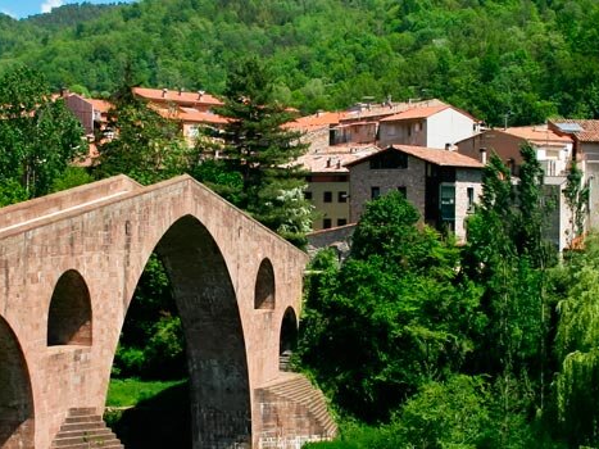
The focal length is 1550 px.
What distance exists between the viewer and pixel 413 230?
50.0m

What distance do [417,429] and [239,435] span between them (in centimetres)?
644

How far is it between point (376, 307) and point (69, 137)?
738 inches

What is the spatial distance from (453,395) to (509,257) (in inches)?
263

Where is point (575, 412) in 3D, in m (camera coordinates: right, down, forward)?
(5.75, 3.92, 32.50)

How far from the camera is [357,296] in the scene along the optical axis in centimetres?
4710

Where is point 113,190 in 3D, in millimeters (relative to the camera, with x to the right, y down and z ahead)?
(-4805, -878, 40053)

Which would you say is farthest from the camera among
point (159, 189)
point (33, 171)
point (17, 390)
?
point (33, 171)

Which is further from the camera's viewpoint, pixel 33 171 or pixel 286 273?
pixel 33 171

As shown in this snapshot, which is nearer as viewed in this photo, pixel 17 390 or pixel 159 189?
pixel 17 390

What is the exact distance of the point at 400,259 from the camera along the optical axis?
49.1 m

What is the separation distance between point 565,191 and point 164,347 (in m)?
15.2

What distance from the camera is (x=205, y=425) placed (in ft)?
148

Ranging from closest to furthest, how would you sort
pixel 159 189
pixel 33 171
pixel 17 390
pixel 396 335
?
pixel 17 390
pixel 159 189
pixel 396 335
pixel 33 171

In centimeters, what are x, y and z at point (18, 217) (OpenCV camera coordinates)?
(-608, -15, 3353)

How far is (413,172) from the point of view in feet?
193

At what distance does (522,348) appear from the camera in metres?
44.8

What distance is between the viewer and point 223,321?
145ft

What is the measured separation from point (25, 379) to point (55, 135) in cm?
2788

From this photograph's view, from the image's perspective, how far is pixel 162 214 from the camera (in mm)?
37046

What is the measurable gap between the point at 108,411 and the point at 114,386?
257 centimetres

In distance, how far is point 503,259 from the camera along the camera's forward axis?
47.6 metres
